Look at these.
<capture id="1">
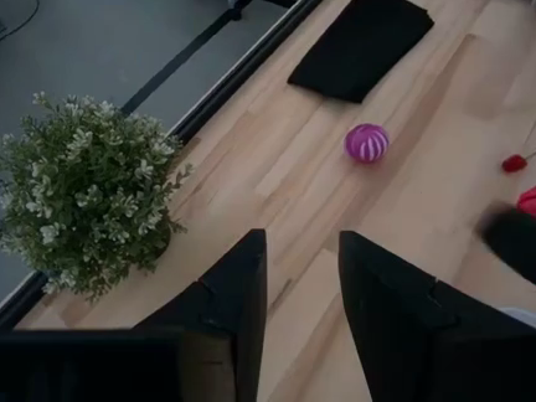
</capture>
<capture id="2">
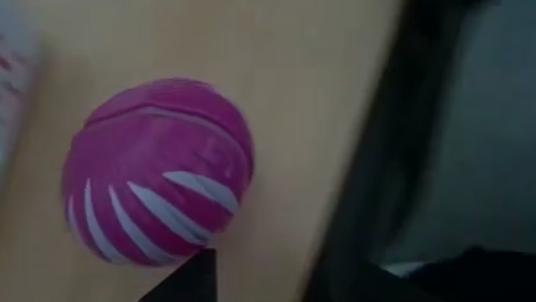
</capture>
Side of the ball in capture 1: right.
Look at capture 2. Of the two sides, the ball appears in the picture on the left.
